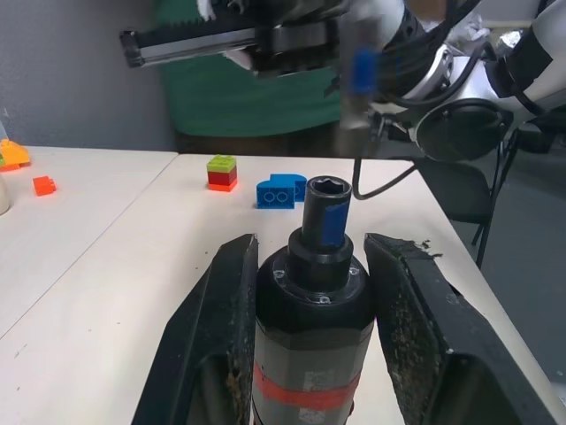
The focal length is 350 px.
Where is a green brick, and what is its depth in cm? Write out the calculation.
Location: (221, 164)
Edge pixels: (208, 163), (235, 163)
Size in pixels = 235 − 208 = 27 px
Real size ≈ 3.7 cm
Depth = focal length × real size / size in pixels = 350 × 3.7 / 27 = 48.0 cm
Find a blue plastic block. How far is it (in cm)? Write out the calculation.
Location: (276, 195)
Edge pixels: (256, 194), (294, 194)
Size in pixels = 294 − 256 = 38 px
Real size ≈ 4.5 cm
Depth = focal length × real size / size in pixels = 350 × 4.5 / 38 = 41.4 cm
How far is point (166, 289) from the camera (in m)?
0.313
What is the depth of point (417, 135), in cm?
29.2
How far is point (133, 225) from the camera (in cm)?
40.9
